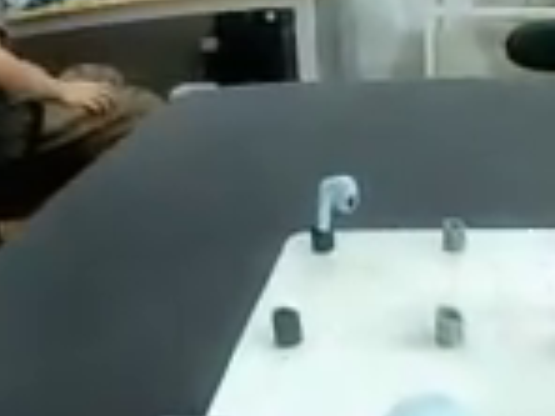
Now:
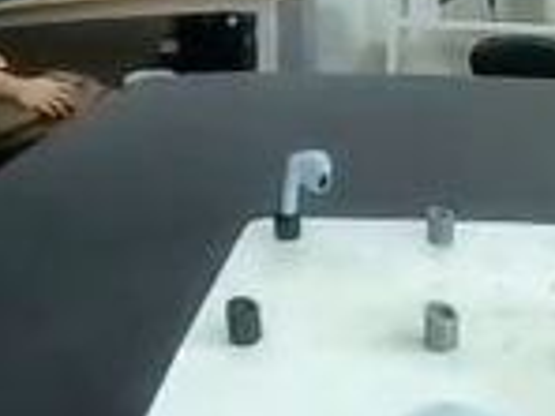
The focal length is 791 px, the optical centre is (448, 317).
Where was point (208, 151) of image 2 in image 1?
[249, 172]
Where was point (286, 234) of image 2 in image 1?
[322, 247]
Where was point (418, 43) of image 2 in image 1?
[454, 31]
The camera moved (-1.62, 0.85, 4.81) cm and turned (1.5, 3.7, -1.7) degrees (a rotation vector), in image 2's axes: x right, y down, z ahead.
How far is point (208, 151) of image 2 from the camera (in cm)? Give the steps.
In image 1: (249, 172)
Lens distortion: too large to triangulate
Depth by eye: about 43.8 cm
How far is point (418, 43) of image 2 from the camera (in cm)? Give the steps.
In image 1: (454, 31)
Lens distortion: too large to triangulate
Depth by eye: about 223.9 cm
